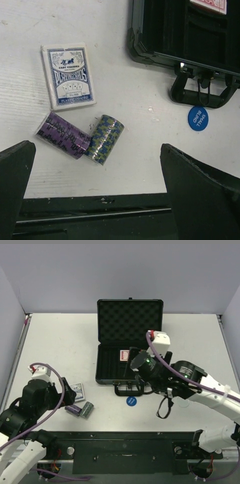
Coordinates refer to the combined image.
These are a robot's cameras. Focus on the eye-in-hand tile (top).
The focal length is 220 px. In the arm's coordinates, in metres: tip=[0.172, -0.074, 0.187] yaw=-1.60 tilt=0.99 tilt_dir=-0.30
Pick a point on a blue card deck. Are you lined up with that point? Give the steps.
Blue card deck: pixel (68, 75)
Going straight down, the gripper lands at: (58, 140)
Error right in the image ≈ 0.015 m
Error up in the image ≈ 0.093 m
Image right, in the arm's axes = (cos(yaw), sin(yaw)) = (cos(-1.60), sin(-1.60)) = (-0.029, -1.000)
Image up, in the arm's axes = (-sin(yaw), cos(yaw)) = (1.000, -0.029)
Move = error right × image right + error up × image up = 0.015 × (-0.029, -1.000) + 0.093 × (1.000, -0.029) = (0.093, -0.018) m
Target = tip + move = (0.172, -0.074) + (0.093, -0.018) = (0.265, -0.092) m
Length of the move = √(0.093² + (-0.018)²) = 0.095 m
Lined up (within 0.02 m)? 0.095 ≥ 0.02, so no
